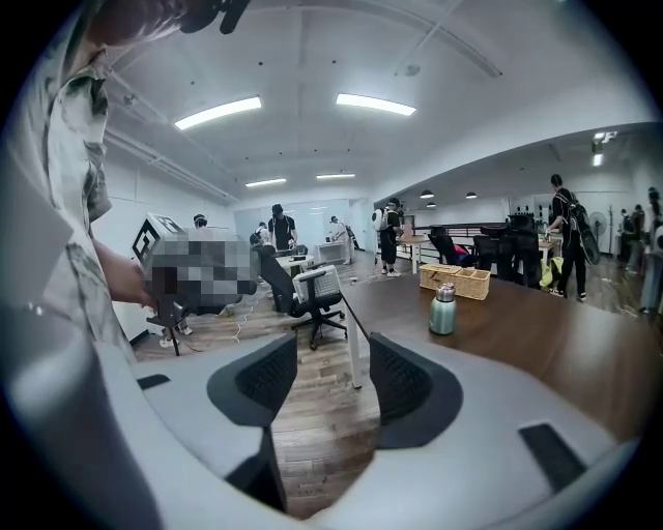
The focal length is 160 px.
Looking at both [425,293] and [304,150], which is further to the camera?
[304,150]

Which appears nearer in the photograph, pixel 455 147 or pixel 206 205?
pixel 455 147

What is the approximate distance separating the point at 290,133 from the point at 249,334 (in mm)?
4799

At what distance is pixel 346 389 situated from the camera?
0.997m

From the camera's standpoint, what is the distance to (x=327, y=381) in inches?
43.10

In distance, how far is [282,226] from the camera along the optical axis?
8.947ft

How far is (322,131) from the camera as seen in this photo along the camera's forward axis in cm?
367.2

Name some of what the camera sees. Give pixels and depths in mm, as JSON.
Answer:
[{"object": "cup", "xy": [442, 308], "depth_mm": 385}]

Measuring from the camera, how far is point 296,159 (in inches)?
200.23

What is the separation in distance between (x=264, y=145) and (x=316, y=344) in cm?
522.8

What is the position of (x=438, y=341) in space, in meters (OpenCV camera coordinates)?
(0.306, 0.232, 0.371)

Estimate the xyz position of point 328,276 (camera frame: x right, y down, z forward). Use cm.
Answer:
(-3.5, 16.4, 156.3)

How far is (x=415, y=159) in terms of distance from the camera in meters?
3.603

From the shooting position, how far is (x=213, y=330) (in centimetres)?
189.5

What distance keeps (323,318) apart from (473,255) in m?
2.563

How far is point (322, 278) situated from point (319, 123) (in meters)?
4.147

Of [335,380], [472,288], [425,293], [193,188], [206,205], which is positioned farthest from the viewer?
[206,205]

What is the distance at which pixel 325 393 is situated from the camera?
0.978 metres
